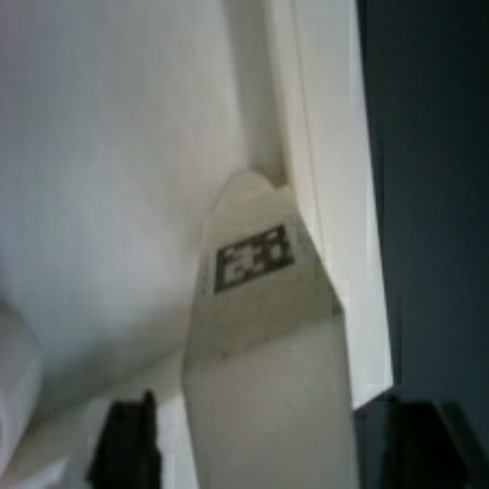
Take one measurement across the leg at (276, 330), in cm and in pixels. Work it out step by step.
Actual span ≈ 3.1 cm
Edge pixels: (187, 339), (343, 325)
Apparent span = √((343 − 187)² + (339 − 325)²) = 157 px
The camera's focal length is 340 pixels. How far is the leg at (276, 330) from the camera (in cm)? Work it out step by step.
Depth = focal length × actual span / apparent span = 340 × 3.1 / 157 = 6.7 cm
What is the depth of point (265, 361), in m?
0.06
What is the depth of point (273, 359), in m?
0.06
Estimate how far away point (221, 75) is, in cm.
14.0
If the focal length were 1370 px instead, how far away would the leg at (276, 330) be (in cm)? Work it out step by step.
Depth = focal length × actual span / apparent span = 1370 × 3.1 / 157 = 27.1 cm
